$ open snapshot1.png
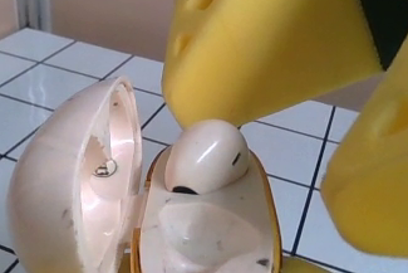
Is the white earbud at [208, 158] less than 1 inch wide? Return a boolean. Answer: True
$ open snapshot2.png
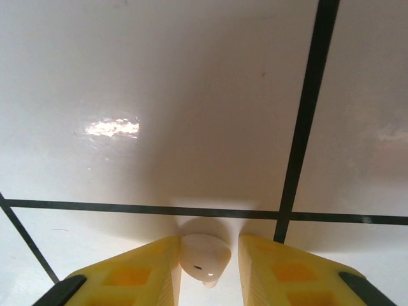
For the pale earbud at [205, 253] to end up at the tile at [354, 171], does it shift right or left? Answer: Right
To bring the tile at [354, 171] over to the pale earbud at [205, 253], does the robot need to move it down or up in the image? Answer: Down
